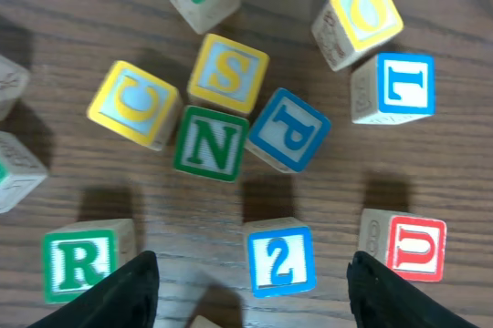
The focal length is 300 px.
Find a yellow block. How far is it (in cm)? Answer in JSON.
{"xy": [225, 81], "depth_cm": 13.4}
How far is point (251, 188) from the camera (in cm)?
16.4
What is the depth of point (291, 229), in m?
0.136
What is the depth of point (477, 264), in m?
0.179
